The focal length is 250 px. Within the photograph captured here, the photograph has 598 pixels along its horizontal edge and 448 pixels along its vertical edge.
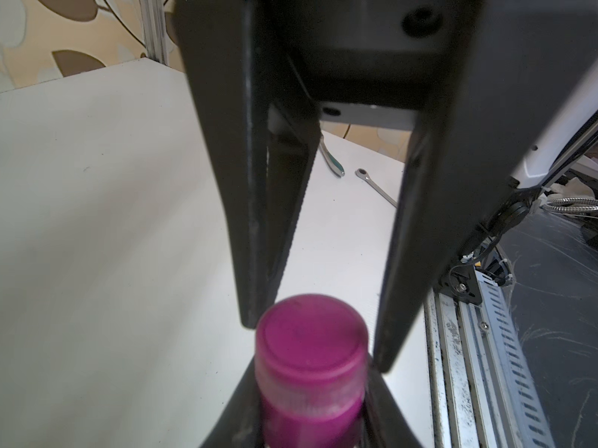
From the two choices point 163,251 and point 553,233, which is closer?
point 163,251

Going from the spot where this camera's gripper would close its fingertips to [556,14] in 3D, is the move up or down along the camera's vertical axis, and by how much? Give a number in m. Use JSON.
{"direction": "up", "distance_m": 0.080}

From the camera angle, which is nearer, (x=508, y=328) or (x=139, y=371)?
(x=139, y=371)

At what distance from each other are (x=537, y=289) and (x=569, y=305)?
0.174ft

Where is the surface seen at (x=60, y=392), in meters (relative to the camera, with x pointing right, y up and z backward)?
(-0.177, -0.118, -0.197)

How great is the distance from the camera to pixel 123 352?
221 millimetres

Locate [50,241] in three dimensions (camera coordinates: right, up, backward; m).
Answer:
(-0.256, -0.017, -0.273)

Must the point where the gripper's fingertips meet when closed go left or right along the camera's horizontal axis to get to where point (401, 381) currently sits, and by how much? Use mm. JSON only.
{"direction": "right", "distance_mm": 101}

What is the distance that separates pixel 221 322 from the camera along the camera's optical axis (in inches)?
10.00

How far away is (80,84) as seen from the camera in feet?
1.58

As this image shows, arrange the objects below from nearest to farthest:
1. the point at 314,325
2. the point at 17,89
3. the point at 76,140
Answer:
the point at 314,325 → the point at 76,140 → the point at 17,89

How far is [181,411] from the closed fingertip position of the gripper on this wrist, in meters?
0.17

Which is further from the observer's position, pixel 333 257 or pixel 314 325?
pixel 333 257

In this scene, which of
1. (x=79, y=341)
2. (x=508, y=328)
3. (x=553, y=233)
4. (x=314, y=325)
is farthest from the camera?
(x=553, y=233)

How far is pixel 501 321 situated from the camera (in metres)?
0.33

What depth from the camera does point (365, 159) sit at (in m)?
0.55

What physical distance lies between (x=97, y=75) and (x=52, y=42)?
2.73 inches

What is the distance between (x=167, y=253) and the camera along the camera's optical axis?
0.29m

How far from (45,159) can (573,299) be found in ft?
2.68

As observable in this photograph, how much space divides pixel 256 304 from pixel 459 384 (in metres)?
0.29

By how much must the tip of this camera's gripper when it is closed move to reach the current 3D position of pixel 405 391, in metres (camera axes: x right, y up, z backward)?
(0.104, -0.110, -0.154)

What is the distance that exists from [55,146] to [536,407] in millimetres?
677

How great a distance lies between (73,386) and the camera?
0.657 ft

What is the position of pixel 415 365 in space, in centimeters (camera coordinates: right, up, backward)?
(13.0, -14.6, -27.0)

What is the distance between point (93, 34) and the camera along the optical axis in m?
0.53

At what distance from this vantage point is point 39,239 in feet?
0.89

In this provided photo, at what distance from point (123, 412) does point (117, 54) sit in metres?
0.69
